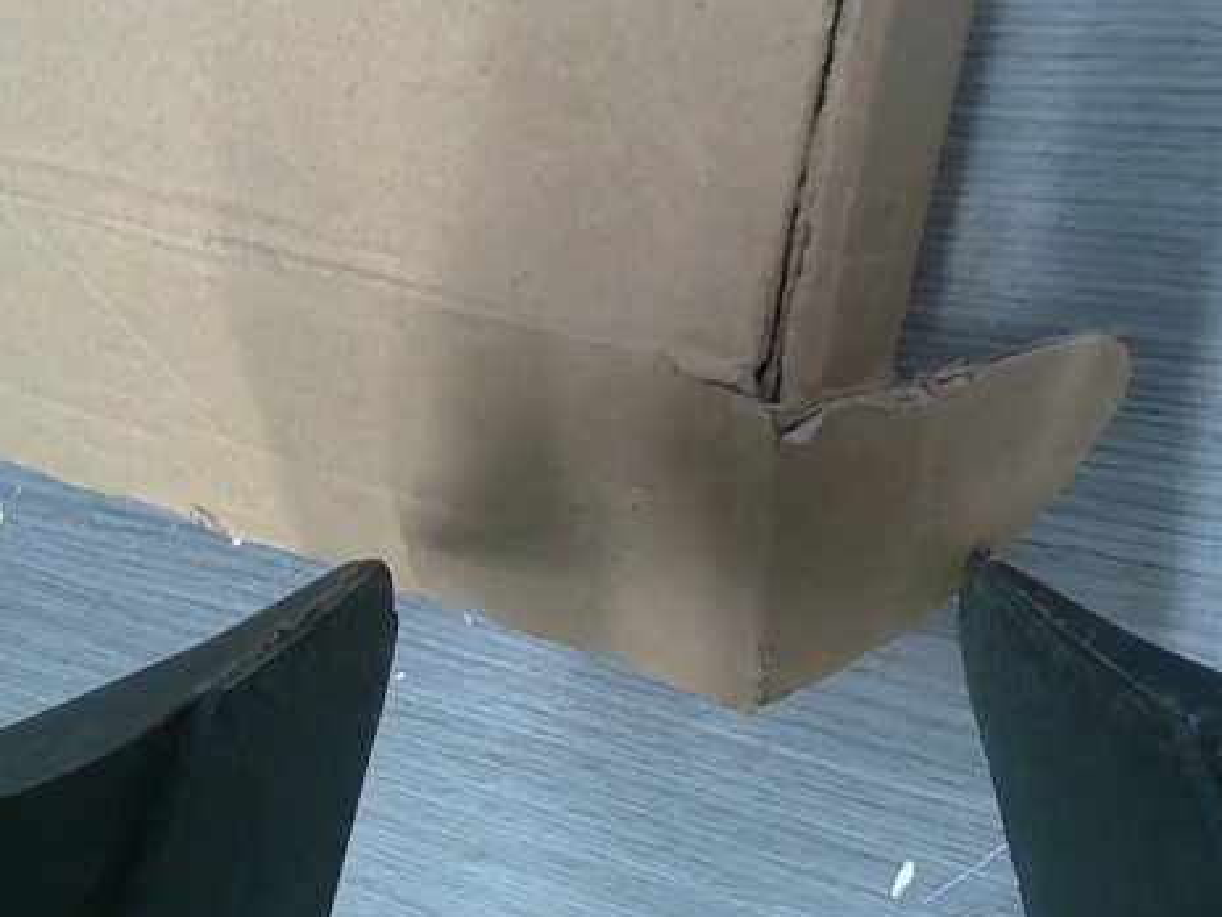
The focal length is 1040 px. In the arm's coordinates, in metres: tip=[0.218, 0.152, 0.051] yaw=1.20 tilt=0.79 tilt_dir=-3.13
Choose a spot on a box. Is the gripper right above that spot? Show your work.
Box: pixel (417, 188)
Where the gripper would land: (666, 575)
Gap right in the picture ≈ -0.023 m
Gap up in the picture ≈ 0.053 m
Picture right, in the arm's axes = (cos(yaw), sin(yaw)) = (cos(1.20), sin(1.20)) = (0.362, 0.932)
Picture up, in the arm's axes = (-sin(yaw), cos(yaw)) = (-0.932, 0.362)
Move = gap right · picture right + gap up · picture up = -0.023 · (0.362, 0.932) + 0.053 · (-0.932, 0.362) = (-0.058, -0.002) m
New position = tip + move = (0.218, 0.152) + (-0.058, -0.002) = (0.160, 0.150) m
Length of the move = √((-0.058)² + (-0.002)²) = 0.058 m
Lined up (within 0.02 m)? 0.058 ≥ 0.02, so no
